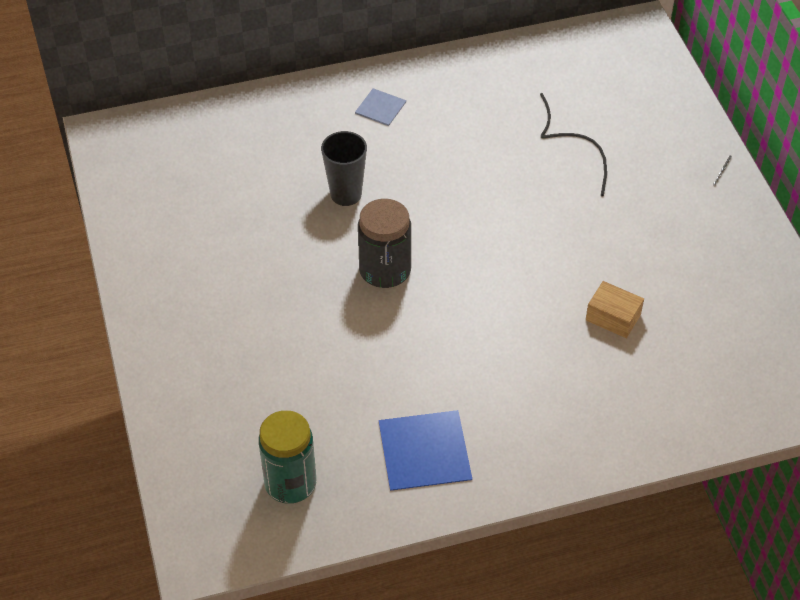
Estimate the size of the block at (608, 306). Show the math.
Actual size: about 6.9 cm
Edges: (591, 299), (637, 319)
Apparent size = sqrt((637 - 591)^2 + (319 - 299)^2) = 50 px
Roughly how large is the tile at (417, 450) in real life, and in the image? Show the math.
Actual size: about 10.7 cm
Edges: (384, 455), (464, 445)
Apparent size = sqrt((464 - 384)^2 + (455 - 445)^2) = 81 px
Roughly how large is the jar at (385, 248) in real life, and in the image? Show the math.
Actual size: about 12.9 cm
Edges: (385, 199), (385, 287)
Apparent size = 287 - 199 = 88 px
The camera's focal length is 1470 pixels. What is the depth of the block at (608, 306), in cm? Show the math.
Distance from the camera = focal length * actual size / apparent size = 1470 * 6.9 / 50 = 202.9 cm
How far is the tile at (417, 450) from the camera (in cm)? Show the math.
Distance from the camera = focal length * actual size / apparent size = 1470 * 10.7 / 81 = 194.2 cm
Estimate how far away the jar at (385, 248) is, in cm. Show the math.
Distance from the camera = focal length * actual size / apparent size = 1470 * 12.9 / 88 = 215.5 cm
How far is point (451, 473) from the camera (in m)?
1.915
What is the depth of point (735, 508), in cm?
276.4
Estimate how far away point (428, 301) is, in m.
2.093
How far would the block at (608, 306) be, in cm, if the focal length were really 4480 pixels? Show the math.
Distance from the camera = focal length * actual size / apparent size = 4480 * 6.9 / 50 = 618.2 cm
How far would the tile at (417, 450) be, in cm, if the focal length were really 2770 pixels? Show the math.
Distance from the camera = focal length * actual size / apparent size = 2770 * 10.7 / 81 = 365.9 cm
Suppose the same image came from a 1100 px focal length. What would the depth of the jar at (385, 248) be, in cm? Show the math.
Distance from the camera = focal length * actual size / apparent size = 1100 * 12.9 / 88 = 161.2 cm
